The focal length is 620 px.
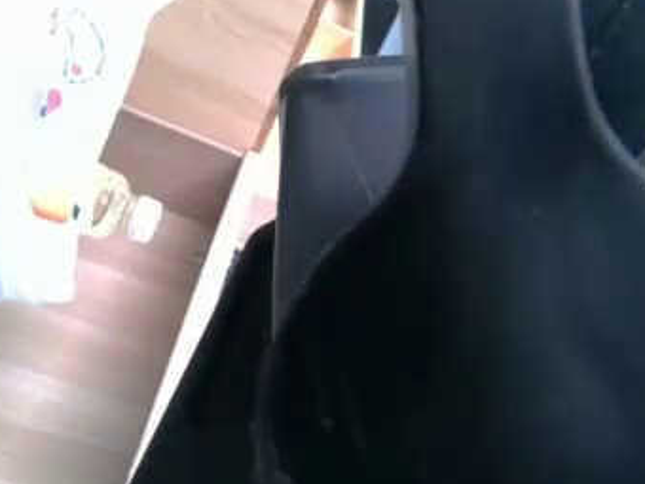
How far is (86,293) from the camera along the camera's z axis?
844 millimetres

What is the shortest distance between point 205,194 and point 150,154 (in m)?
0.105

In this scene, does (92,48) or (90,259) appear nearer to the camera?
(92,48)

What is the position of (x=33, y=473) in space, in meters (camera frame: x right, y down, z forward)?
(-0.298, 0.239, 0.631)

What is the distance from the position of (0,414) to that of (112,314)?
20.8 centimetres

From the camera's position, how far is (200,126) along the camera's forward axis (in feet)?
3.180

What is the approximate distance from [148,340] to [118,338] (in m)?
0.040

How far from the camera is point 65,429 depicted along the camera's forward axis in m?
0.683

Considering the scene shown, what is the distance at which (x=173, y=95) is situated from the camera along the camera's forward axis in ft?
3.096

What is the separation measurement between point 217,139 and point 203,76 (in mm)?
99

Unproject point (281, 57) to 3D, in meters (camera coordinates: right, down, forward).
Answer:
(-0.059, -0.267, 0.916)

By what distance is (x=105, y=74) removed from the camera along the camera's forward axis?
581 mm

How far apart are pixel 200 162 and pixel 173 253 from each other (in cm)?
15.0

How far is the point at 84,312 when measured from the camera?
82.0 cm

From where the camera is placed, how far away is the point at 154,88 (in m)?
0.937

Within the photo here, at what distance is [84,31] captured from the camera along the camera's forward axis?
0.558 m

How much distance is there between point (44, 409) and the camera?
69.2 centimetres

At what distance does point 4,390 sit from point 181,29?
1.745ft

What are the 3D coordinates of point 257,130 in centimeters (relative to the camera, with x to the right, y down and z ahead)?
(-10.1, -17.3, 97.4)
